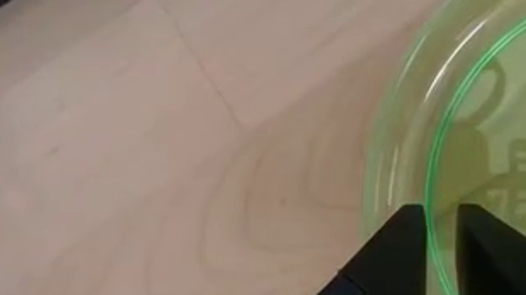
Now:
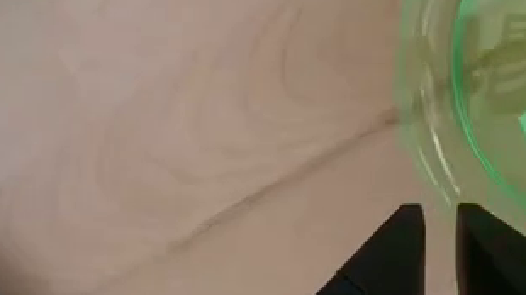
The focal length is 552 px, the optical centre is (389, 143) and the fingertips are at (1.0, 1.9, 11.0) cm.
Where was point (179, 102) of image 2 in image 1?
[130, 248]
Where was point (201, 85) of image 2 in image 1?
[155, 230]
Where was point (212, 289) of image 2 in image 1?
out of view
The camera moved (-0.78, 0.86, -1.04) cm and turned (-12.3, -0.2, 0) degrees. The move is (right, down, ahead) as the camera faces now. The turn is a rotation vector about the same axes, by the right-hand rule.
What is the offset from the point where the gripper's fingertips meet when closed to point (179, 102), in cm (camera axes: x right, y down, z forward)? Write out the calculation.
Same point in image 1: (130, 248)
Lens distortion: small
Corrected for the turn = (130, 248) rotated by (12.3, 0.2, 0) degrees = (137, 128)
Shift in x = 137 − 179 = -42 px
Pixels from centre = 137 − 389 = -252 px
Depth = (focal length × move right − pixels from centre × move ahead) / shift = (552 × (-0.78) − (-252) × (-1.04)) / (-42) = (-430.56 − 262.08) / (-42) = -692.64 / (-42) = 16.5 cm
Right of the camera = (x − centre x) × depth / focal length = (179 − 389) × 16.5 / 552 = -6.3 cm
Down from the camera = (y − centre y) × depth / focal length = (102 − 143) × 16.5 / 552 = -1.2 cm
From the fingertips = (right, down, depth) − fingertips = (-6.3, -1.2, 16.5) − (1.0, 1.9, 11.0) = (-7.3, -3.1, 5.5) cm
Would the fingertips close on that exact spot? no
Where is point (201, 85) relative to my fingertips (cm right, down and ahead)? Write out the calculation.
Same point in image 1: (155, 230)
Lens distortion: small
Corrected for the turn = (155, 230) rotated by (12.3, 0.2, 0) degrees = (160, 111)
Shift in x = 160 − 201 = -41 px
Pixels from centre = 160 − 389 = -229 px
Depth = (focal length × move right − pixels from centre × move ahead) / shift = (552 × (-0.78) − (-229) × (-1.04)) / (-41) = (-430.56 − 238.16) / (-41) = -668.72 / (-41) = 16.3 cm
Right of the camera = (x − centre x) × depth / focal length = (201 − 389) × 16.3 / 552 = -5.6 cm
Down from the camera = (y − centre y) × depth / focal length = (85 − 143) × 16.3 / 552 = -1.7 cm
From the fingertips = (right, down, depth) − fingertips = (-5.6, -1.7, 16.3) − (1.0, 1.9, 11.0) = (-6.6, -3.6, 5.3) cm
Would the fingertips close on that exact spot? no
